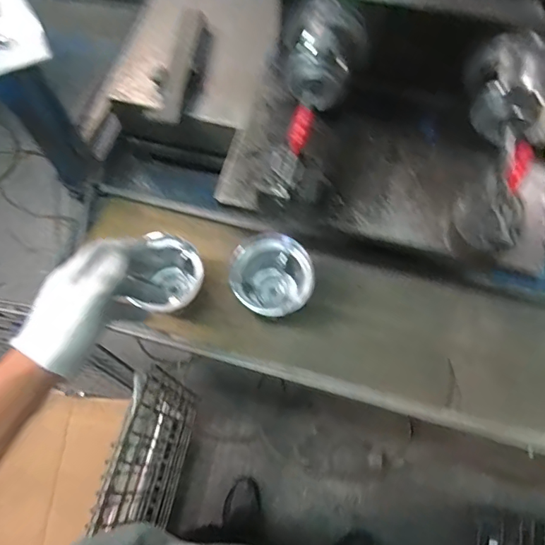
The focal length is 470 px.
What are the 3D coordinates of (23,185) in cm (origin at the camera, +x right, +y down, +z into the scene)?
(-84.2, -29.5, 160.3)

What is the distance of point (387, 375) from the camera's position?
1.923ft

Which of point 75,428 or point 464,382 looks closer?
point 464,382

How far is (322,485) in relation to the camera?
1.253 m

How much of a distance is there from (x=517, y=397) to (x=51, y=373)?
1.621ft

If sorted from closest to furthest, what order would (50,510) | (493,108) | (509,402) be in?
(493,108)
(509,402)
(50,510)

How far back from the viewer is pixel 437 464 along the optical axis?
120.7 cm

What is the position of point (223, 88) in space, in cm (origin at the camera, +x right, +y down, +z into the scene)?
(-6.8, -25.3, 65.3)

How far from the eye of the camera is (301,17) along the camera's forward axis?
1.644 ft

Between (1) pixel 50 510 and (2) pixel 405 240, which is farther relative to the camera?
(1) pixel 50 510

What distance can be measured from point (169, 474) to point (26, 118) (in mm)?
858

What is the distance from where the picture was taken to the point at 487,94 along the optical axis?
0.472 metres

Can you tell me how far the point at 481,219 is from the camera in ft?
1.458

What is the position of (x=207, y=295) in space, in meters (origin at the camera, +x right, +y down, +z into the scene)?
(-0.085, 0.030, 0.618)

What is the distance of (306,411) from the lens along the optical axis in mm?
1306

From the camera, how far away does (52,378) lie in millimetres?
396

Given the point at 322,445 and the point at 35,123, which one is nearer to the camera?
the point at 35,123

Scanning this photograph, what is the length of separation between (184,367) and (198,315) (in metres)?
0.684

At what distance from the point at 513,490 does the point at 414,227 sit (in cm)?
92.6

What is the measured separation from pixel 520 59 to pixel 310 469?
109.4 centimetres

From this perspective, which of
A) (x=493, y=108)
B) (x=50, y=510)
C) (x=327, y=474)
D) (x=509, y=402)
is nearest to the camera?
(x=493, y=108)

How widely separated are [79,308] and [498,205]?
0.377m

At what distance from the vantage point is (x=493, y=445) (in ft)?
3.818
